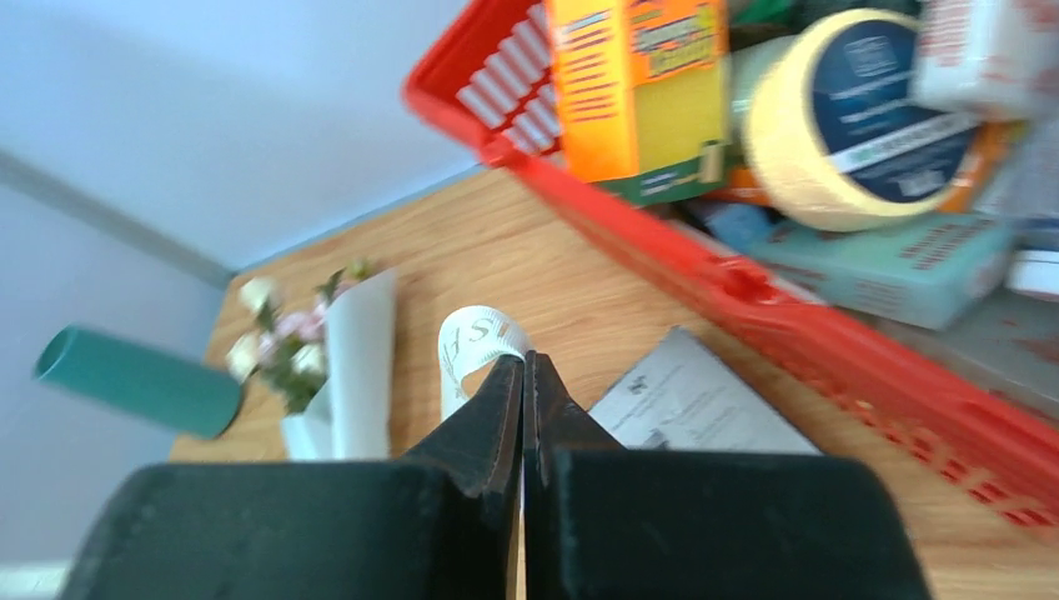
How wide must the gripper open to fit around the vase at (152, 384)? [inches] Something like 3.3 in.
